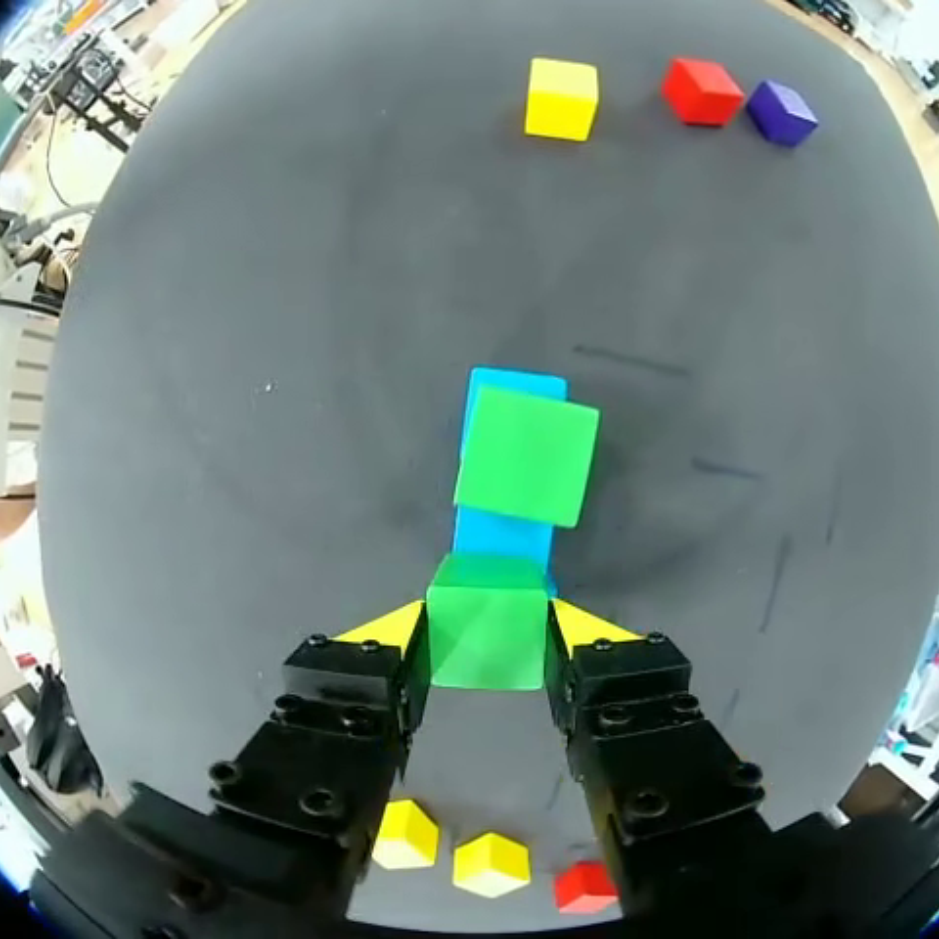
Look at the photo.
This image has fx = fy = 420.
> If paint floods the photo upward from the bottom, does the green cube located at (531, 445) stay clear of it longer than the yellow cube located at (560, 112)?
no
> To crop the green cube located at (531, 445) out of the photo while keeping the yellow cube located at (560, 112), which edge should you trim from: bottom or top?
bottom
